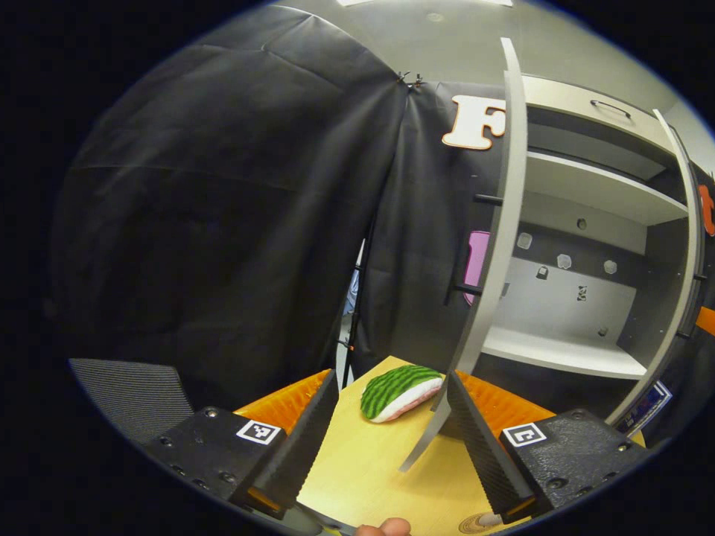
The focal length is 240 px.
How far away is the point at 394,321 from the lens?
85.9 cm

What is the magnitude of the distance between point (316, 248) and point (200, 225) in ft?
1.046

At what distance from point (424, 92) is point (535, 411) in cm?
123.2

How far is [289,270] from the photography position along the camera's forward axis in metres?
0.579

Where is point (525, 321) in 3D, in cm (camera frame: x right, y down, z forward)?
(46.9, 17.4, 53.7)

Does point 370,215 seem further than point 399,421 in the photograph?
Yes

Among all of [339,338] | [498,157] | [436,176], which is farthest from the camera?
[339,338]

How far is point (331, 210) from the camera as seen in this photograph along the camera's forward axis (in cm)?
64.8

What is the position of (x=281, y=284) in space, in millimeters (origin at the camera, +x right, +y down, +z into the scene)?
(-189, 44, 571)

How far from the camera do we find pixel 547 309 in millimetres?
498

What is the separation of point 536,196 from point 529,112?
297mm

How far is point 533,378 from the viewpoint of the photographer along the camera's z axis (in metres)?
0.466

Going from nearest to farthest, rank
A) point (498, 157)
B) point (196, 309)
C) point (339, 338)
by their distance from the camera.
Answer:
1. point (196, 309)
2. point (498, 157)
3. point (339, 338)

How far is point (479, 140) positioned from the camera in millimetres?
630

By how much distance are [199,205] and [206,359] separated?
1.245 feet

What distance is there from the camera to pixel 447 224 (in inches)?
29.23

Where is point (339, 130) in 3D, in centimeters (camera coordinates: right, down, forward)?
(-7.0, -45.5, 59.4)

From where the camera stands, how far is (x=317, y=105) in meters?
0.513

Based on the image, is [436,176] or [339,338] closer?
[436,176]

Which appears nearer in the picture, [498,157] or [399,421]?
[399,421]

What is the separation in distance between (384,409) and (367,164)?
795mm

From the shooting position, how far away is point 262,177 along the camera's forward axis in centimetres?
48.4

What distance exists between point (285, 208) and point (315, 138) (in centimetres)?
23.6
